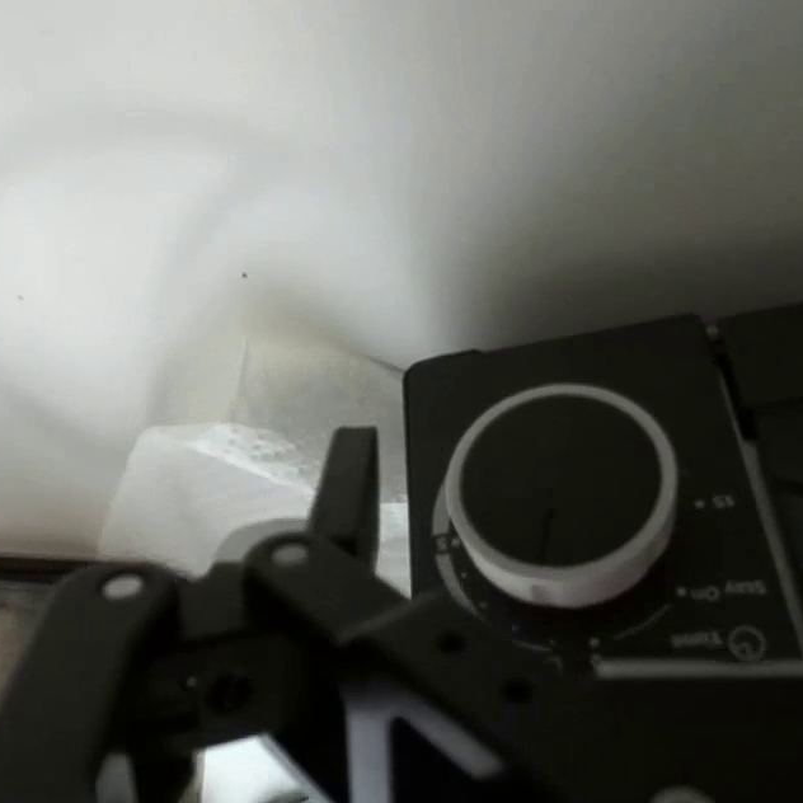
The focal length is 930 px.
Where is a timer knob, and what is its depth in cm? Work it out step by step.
Pixel: (560, 477)
Endpoints: (442, 496), (675, 496)
Size in the image = 675 - 442 = 233 px
True size ≈ 4.3 cm
Distance = focal length · true size / size in the image = 930 · 4.3 / 233 = 17.2 cm
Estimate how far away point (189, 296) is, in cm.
23.1
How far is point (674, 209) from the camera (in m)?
0.22
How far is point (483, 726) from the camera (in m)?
0.08
